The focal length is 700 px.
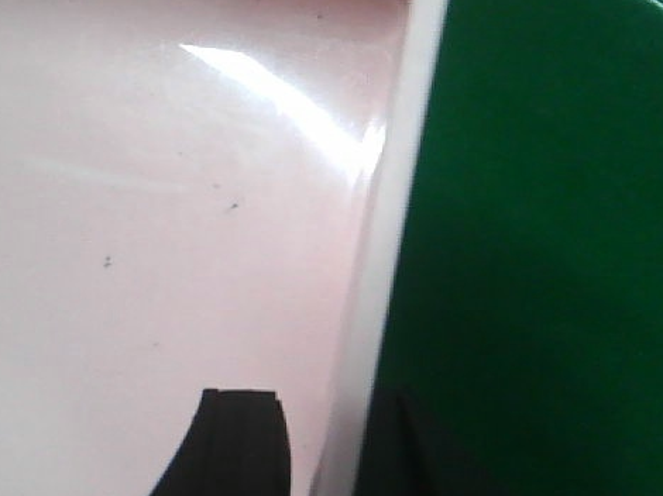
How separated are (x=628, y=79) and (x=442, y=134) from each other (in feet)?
0.321

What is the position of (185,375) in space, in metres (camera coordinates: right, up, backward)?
(-0.041, -0.036, -0.196)

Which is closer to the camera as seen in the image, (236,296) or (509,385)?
(236,296)

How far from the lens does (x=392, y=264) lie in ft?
0.637

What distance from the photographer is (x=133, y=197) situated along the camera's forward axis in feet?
0.662

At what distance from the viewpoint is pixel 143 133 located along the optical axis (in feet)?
0.667

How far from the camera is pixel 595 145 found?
0.353 meters

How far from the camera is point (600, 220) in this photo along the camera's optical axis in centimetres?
34.6

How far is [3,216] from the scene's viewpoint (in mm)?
201

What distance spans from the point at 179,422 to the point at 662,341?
0.788 ft

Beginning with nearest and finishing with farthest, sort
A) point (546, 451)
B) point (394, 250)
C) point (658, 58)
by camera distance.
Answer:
point (394, 250) → point (546, 451) → point (658, 58)

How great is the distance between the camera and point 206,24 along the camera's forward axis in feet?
0.677

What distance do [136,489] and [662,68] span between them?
32.0 cm

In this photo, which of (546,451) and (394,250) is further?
(546,451)

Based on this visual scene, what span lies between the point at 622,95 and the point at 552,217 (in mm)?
74

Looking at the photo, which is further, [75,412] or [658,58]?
[658,58]

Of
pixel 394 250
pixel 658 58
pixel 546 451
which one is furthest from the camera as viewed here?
pixel 658 58

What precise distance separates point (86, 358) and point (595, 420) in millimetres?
234

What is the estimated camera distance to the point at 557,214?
13.62 inches

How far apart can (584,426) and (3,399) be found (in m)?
0.248

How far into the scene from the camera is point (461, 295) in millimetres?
334

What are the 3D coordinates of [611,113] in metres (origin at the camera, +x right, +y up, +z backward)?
(0.139, 0.067, -0.357)

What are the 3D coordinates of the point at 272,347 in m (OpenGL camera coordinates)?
(-0.017, -0.028, -0.196)
